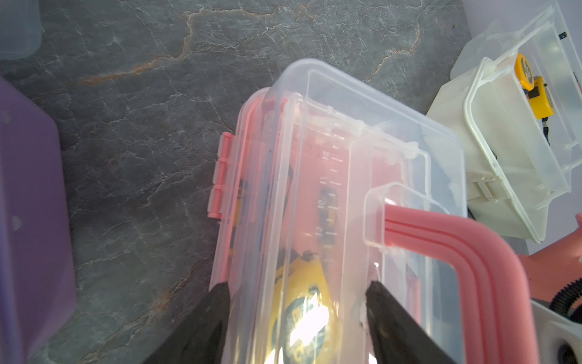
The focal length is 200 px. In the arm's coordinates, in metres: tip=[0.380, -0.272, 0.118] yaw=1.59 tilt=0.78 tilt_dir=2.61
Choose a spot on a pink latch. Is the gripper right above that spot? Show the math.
Pink latch: pixel (215, 201)
Spot straight below the gripper: (241, 257)
Offset right in the picture ≈ -0.027 m
Offset up in the picture ≈ 0.046 m
Picture right, in the arm's axes = (cos(yaw), sin(yaw)) = (cos(1.59), sin(1.59)) = (-0.019, 1.000)
Picture up, in the arm's axes = (-sin(yaw), cos(yaw)) = (-1.000, -0.019)
Move = offset right · picture right + offset up · picture up = -0.027 · (-0.019, 1.000) + 0.046 · (-1.000, -0.019) = (-0.045, -0.028) m
New position = tip + move = (0.380, -0.272) + (-0.045, -0.028) = (0.335, -0.300) m
Length of the move = √((-0.045)² + (-0.028)²) = 0.053 m
Lined up (within 0.02 m)? 0.053 ≥ 0.02, so no
